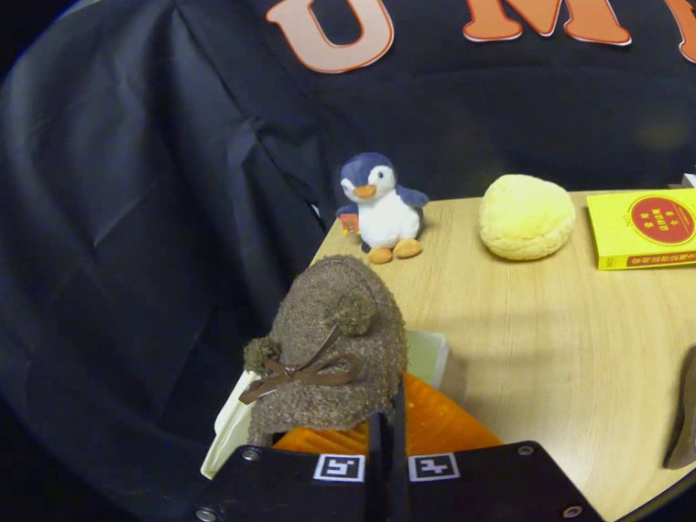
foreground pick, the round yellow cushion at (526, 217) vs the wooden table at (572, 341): wooden table
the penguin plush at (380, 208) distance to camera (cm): 53.3
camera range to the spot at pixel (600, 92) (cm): 33.1
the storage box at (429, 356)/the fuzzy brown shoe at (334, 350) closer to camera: fuzzy brown shoe
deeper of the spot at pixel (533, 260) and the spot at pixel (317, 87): spot at pixel (317, 87)
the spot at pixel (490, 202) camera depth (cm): 44.7
